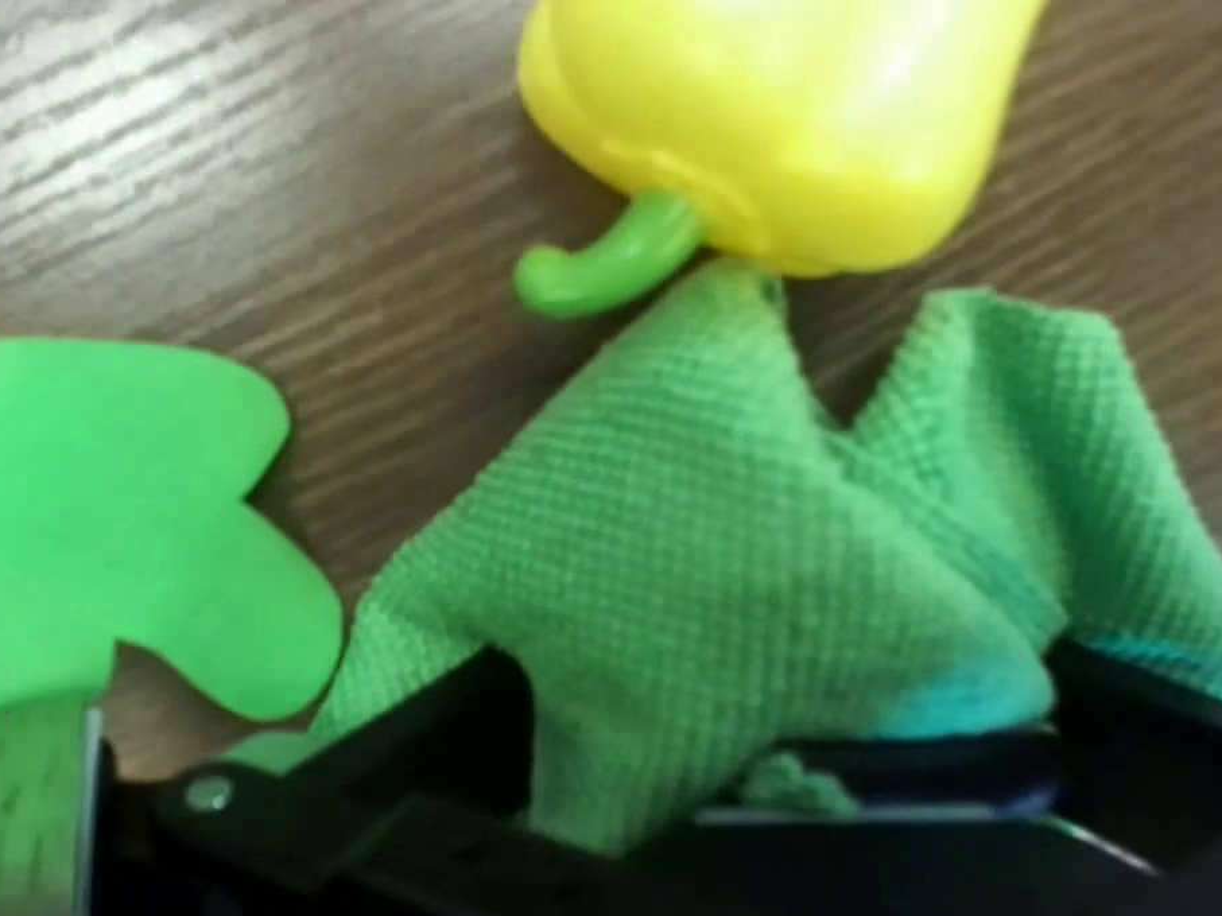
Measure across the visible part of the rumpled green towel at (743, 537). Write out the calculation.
Physical span ≈ 10.7 cm
Endpoints: (350, 634), (1161, 434)
Span in the image = √((1161 − 350)² + (634 − 434)²) = 835 px
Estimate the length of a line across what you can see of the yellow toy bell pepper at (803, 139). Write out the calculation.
Physical span ≈ 5.2 cm
Endpoints: (549, 139), (997, 139)
Span in the image = 997 − 549 = 448 px
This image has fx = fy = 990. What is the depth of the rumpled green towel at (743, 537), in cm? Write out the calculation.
Depth = focal length × physical span / span in the image = 990 × 10.7 / 835 = 12.7 cm
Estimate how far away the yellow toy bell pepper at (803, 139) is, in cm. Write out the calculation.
Depth = focal length × physical span / span in the image = 990 × 5.2 / 448 = 11.5 cm
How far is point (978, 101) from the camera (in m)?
0.110
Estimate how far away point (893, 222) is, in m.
0.112
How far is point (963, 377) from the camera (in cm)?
12.6
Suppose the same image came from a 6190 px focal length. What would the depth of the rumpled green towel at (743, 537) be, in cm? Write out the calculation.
Depth = focal length × physical span / span in the image = 6190 × 10.7 / 835 = 79.3 cm
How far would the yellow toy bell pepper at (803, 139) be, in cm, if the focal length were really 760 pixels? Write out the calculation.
Depth = focal length × physical span / span in the image = 760 × 5.2 / 448 = 8.8 cm
